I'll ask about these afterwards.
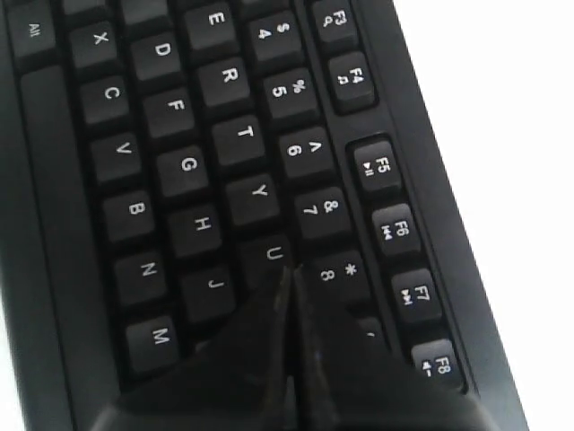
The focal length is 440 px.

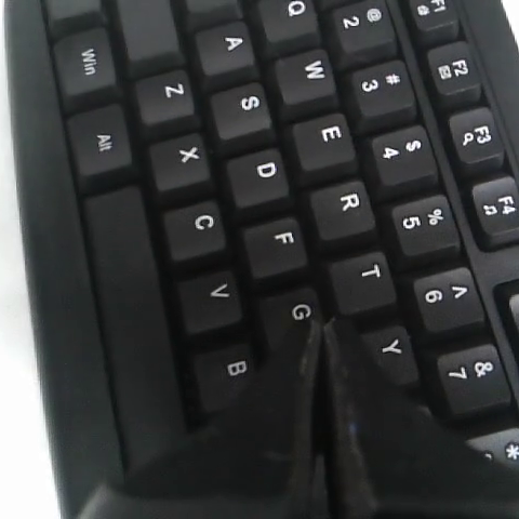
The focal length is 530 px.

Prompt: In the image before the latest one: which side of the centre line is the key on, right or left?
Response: Left

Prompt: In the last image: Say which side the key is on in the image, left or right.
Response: Left

